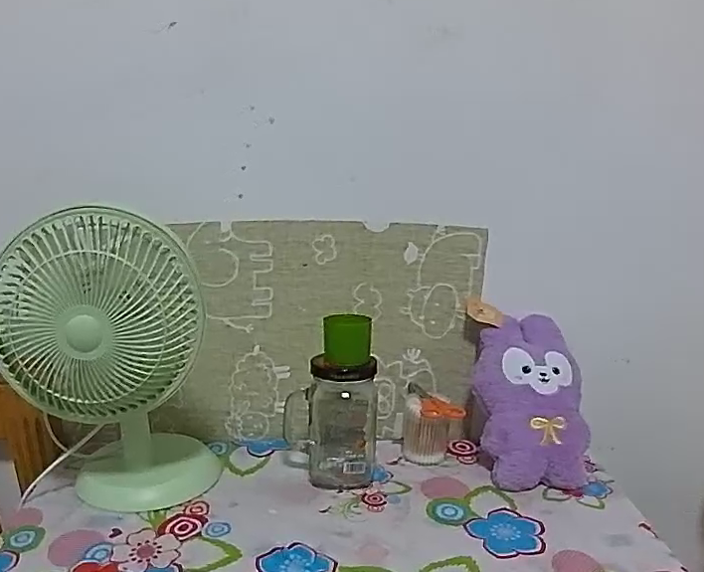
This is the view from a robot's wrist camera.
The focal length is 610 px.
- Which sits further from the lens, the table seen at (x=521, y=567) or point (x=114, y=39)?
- Point (x=114, y=39).
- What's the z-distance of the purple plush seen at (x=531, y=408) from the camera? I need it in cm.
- 68.0 cm.
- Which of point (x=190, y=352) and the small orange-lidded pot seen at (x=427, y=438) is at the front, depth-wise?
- Point (x=190, y=352).
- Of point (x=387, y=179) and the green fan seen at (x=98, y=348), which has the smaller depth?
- The green fan seen at (x=98, y=348).
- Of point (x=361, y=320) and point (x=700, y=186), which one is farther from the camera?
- Point (x=700, y=186).
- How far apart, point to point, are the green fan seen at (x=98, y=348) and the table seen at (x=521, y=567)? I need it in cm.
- 44.2 cm.
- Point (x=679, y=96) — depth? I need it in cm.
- 75.7 cm.
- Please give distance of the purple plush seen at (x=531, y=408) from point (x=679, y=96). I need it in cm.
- 50.3 cm.
